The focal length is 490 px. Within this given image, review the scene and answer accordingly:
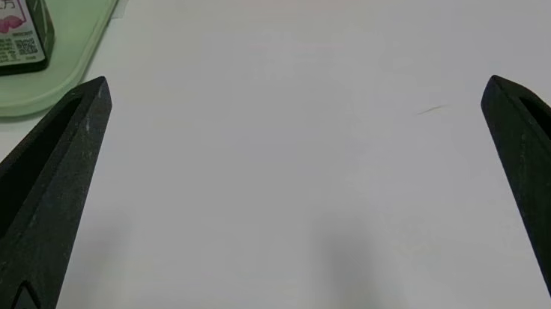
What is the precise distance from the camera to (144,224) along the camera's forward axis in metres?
0.206

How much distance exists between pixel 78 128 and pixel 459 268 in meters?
0.158

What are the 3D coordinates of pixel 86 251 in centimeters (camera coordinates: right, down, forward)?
(-7.6, 3.9, 19.6)

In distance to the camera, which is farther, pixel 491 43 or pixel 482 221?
pixel 491 43

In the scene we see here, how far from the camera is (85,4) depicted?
33.1 centimetres

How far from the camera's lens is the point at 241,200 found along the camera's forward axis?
8.57 inches

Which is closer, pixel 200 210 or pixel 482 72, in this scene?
pixel 200 210

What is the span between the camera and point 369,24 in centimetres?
33.0

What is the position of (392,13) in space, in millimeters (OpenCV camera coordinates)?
(82, -100, 342)

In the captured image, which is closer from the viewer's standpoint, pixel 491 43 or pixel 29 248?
pixel 29 248

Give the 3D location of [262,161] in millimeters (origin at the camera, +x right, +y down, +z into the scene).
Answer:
(-6, 3, 235)

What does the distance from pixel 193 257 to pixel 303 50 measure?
0.160m

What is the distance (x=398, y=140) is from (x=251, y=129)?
0.074m

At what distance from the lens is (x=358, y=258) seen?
0.200 m

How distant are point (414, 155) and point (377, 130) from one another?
2.3cm

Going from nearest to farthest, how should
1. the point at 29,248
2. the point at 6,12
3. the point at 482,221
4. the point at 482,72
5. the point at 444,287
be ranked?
1. the point at 29,248
2. the point at 444,287
3. the point at 482,221
4. the point at 6,12
5. the point at 482,72

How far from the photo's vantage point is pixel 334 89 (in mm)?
277

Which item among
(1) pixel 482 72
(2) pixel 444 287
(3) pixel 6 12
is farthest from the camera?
(1) pixel 482 72

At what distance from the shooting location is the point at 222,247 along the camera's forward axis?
0.200m

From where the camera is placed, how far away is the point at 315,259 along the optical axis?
199 mm

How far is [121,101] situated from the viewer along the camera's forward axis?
0.262m

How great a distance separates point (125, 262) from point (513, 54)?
0.858ft

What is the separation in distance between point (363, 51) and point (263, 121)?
93 mm
